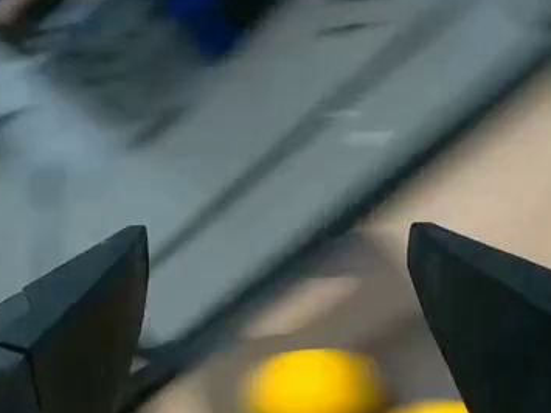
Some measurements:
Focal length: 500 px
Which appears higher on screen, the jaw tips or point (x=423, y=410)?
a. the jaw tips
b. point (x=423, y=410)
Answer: a.
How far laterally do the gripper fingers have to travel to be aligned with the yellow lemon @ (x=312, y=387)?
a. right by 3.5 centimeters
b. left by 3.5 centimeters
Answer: a.
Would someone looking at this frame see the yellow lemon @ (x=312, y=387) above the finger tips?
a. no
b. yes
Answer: a.
